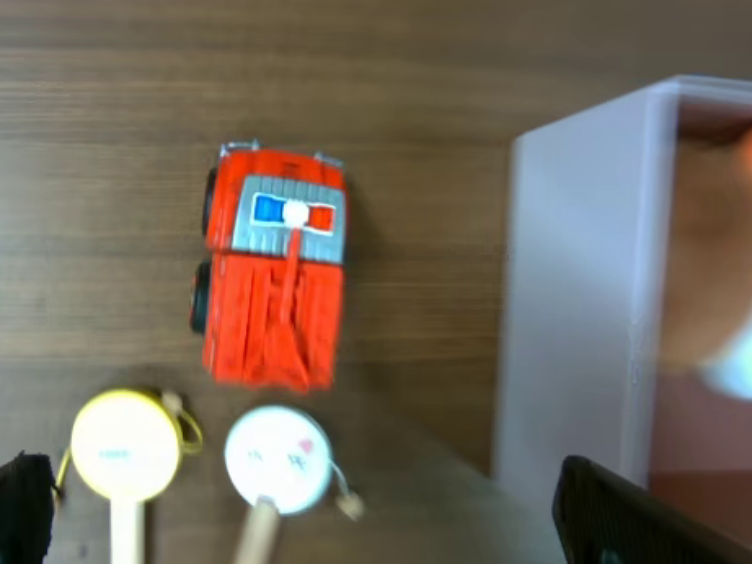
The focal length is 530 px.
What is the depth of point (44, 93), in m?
0.24
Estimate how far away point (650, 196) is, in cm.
20.2
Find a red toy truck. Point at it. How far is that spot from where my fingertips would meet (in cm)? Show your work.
Where the fingertips would meet: pixel (302, 481), depth ≈ 9.5 cm
Red toy truck: pixel (268, 284), depth ≈ 19.0 cm
Ahead = object depth − fingertip depth = 19.0 − 9.5 = 9.5 cm
Right of the fingertips ≈ -1.3 cm
Down from the fingertips ≈ -3.7 cm
Straight-line distance = √(ahead² + right² + down²) = √(9.5² + (-1.3)² + (-3.7)²) = 10.3 cm
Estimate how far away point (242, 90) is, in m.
0.25
